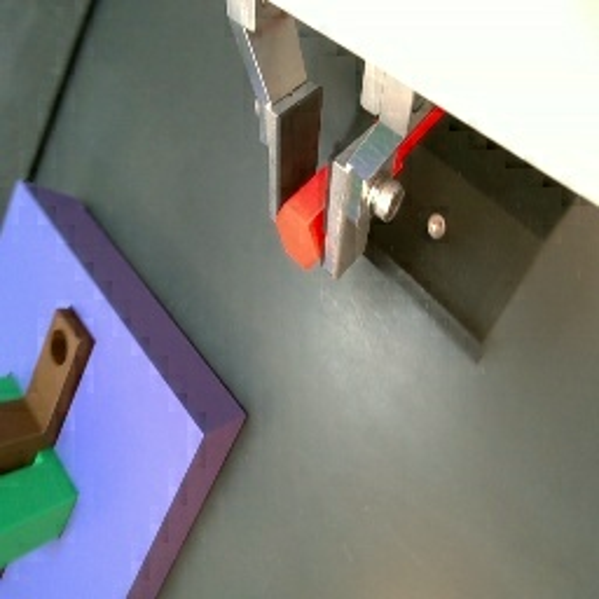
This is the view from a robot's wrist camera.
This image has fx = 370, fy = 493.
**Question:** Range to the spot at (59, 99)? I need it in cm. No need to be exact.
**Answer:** ~36 cm

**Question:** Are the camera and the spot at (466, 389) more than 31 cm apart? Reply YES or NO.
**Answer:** NO

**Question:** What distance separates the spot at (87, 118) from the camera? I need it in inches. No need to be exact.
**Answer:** ~13 in

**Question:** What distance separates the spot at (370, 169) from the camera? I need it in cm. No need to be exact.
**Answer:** ~11 cm

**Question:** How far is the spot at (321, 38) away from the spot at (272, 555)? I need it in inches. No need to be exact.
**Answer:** ~11 in

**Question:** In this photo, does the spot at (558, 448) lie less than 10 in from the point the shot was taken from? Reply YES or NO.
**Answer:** YES

